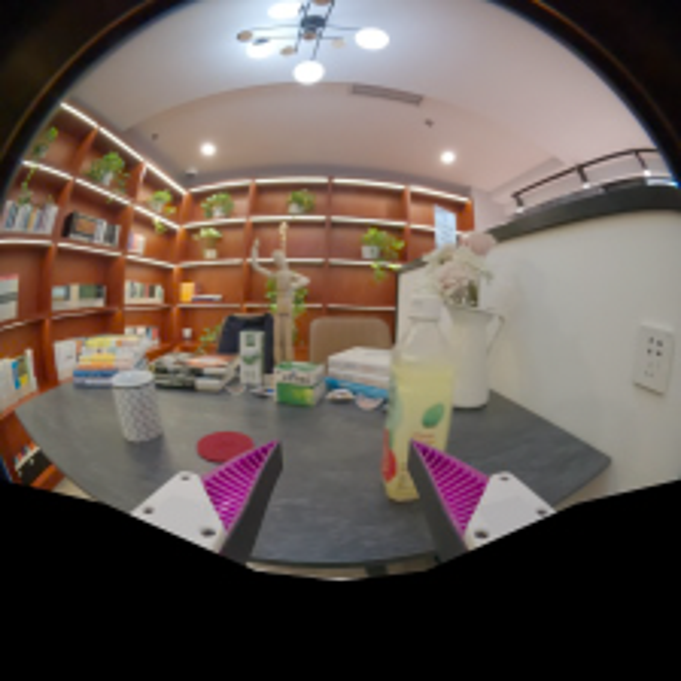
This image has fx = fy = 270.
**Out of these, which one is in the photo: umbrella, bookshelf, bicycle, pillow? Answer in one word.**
Bookshelf

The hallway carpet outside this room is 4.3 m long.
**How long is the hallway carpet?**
4.3 m

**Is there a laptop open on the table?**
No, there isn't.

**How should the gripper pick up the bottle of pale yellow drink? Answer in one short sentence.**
Grip it gently around the middle and keep it upright so that it doesn't get crushed or spill.

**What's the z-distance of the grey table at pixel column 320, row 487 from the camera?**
Roughly 0.27m from the viewpoint.

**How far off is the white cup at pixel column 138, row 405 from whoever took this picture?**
Roughly 0.29m.

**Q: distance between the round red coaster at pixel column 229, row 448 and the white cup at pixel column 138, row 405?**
They're about 0.15m apart.

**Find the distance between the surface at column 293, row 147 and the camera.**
1.94m or so.

